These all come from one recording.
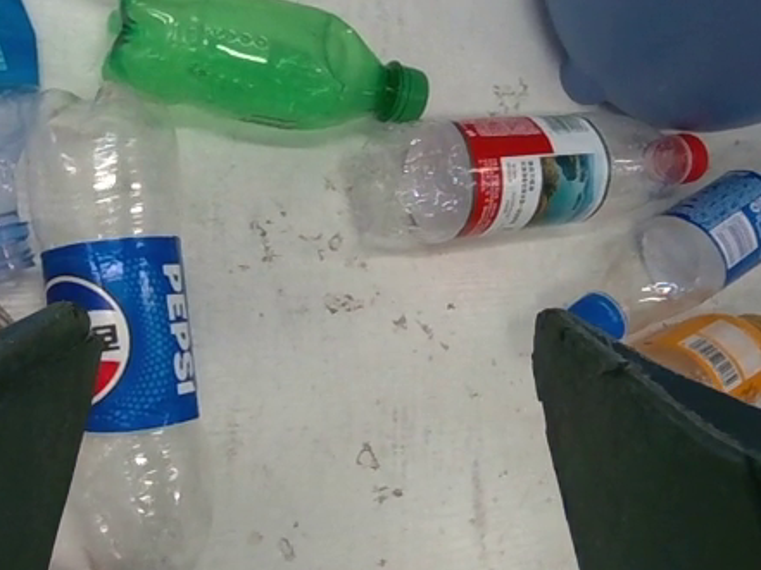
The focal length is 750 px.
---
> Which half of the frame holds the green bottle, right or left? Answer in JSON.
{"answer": "left"}
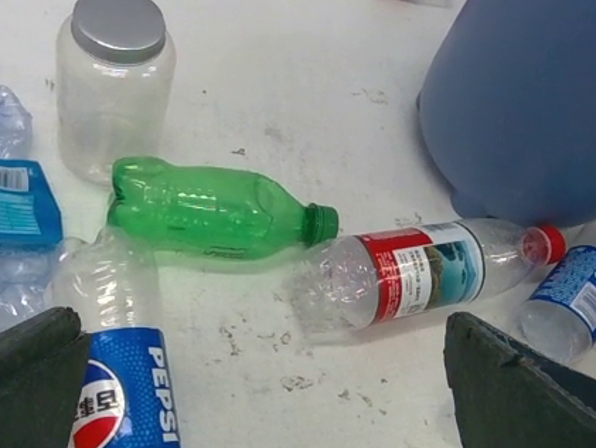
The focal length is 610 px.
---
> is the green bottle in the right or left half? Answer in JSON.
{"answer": "left"}
